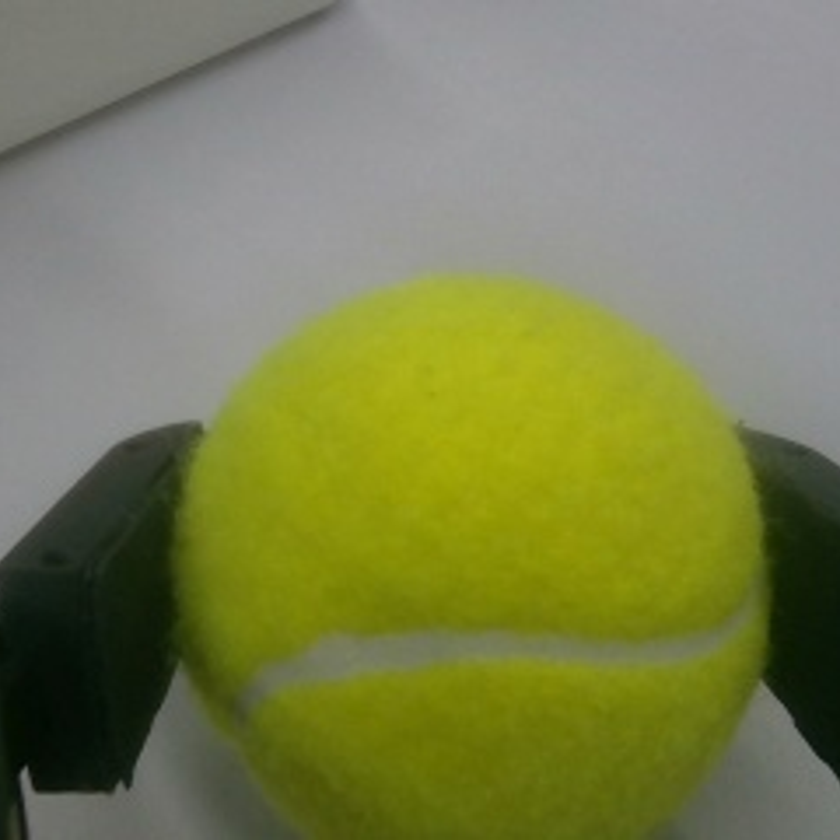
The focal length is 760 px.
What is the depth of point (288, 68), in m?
0.217
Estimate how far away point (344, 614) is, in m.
0.067
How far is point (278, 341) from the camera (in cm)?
15.8
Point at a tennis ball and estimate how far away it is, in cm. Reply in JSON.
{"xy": [474, 603], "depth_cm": 6.6}
